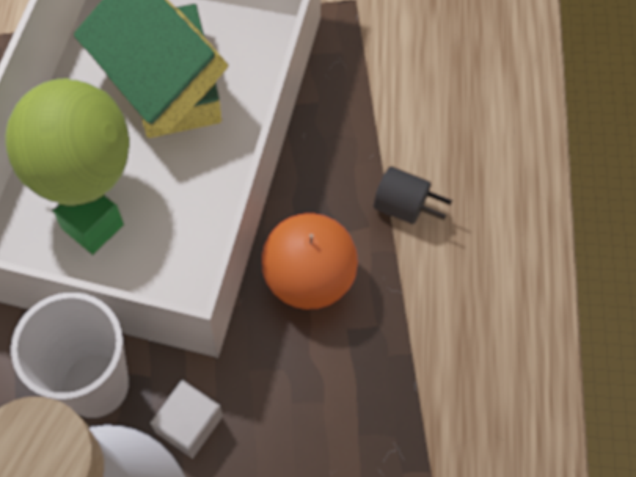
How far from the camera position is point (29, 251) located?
0.617m

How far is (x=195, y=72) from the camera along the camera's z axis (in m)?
0.598

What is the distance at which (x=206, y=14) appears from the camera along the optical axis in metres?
0.716

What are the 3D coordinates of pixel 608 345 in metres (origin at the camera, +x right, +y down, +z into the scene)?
(0.469, 0.177, 1.474)

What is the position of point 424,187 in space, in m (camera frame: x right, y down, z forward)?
(0.072, -0.035, 0.611)

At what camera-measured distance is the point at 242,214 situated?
21.92 inches

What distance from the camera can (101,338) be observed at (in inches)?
21.98

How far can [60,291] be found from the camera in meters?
0.546

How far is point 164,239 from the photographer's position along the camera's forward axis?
2.051 feet

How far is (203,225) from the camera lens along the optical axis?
0.631 meters
